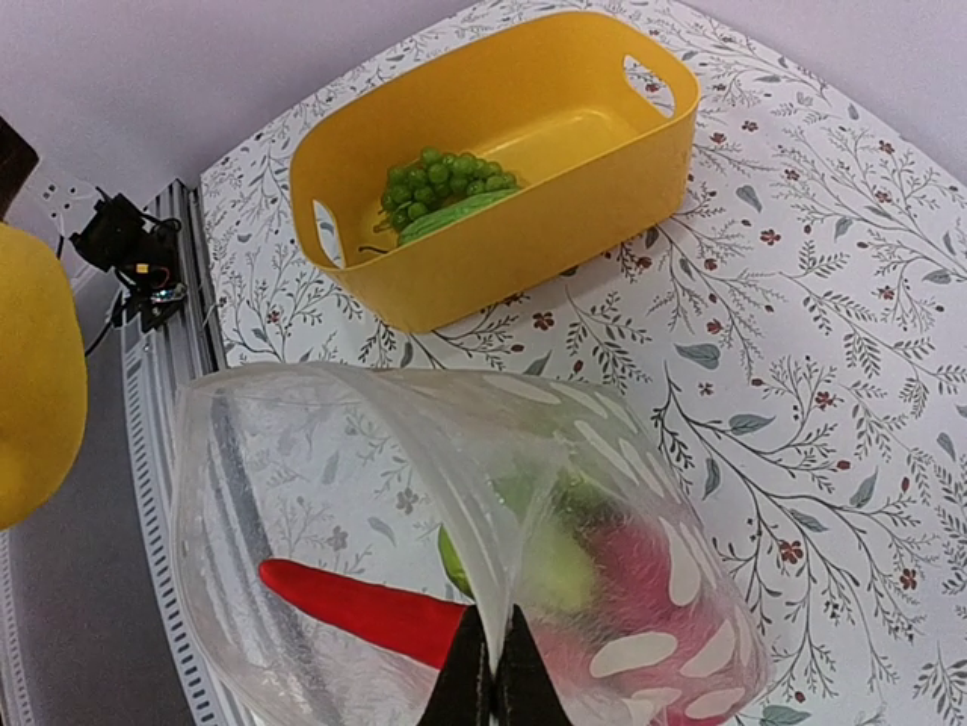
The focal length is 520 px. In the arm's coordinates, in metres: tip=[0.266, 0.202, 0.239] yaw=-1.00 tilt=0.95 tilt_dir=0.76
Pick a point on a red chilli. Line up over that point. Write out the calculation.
Red chilli: pixel (324, 601)
Where the gripper would land: (591, 608)
Offset right in the picture ≈ -0.065 m
Offset up in the picture ≈ 0.005 m
Picture right, in the arm's axes = (cos(yaw), sin(yaw)) = (cos(-1.00), sin(-1.00)) = (0.540, -0.841)
Picture up, in the arm's axes = (-sin(yaw), cos(yaw)) = (0.841, 0.540)
Move = offset right × picture right + offset up × picture up = -0.065 × (0.540, -0.841) + 0.005 × (0.841, 0.540) = (-0.031, 0.057) m
Target = tip + move = (0.266, 0.202) + (-0.031, 0.057) = (0.235, 0.259) m
Length of the move = √((-0.031)² + 0.057²) = 0.065 m
Already lined up (within 0.02 m)? 0.065 ≥ 0.02, so no
